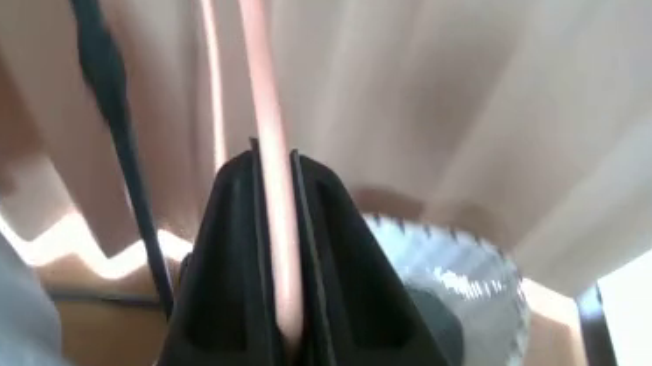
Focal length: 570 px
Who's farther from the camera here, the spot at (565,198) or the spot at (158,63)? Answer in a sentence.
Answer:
Of the spot at (565,198) and the spot at (158,63), the one sitting further away is the spot at (565,198).
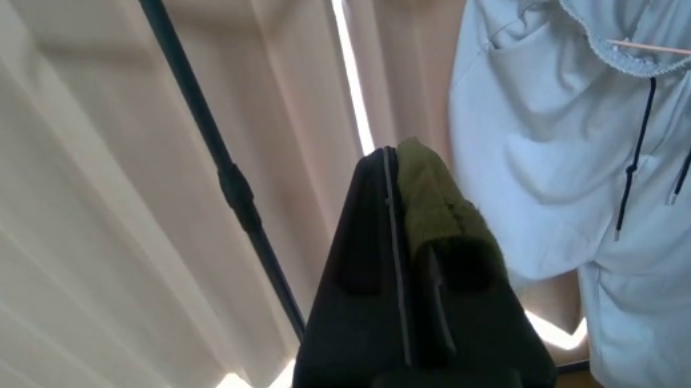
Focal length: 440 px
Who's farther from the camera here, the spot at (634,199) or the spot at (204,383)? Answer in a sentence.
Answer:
Of the spot at (634,199) and the spot at (204,383), the one sitting further away is the spot at (204,383).
